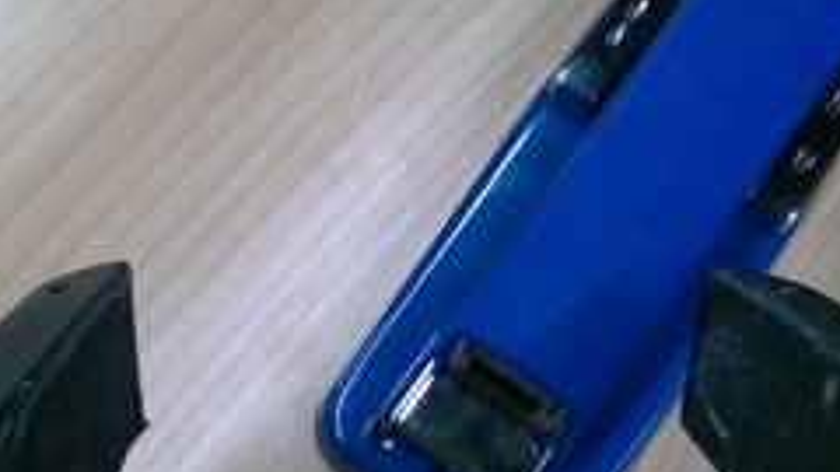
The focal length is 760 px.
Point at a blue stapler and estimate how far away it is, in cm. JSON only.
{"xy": [509, 386], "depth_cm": 11.4}
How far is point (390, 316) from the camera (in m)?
0.141
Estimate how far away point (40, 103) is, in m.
0.168
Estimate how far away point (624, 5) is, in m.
0.157
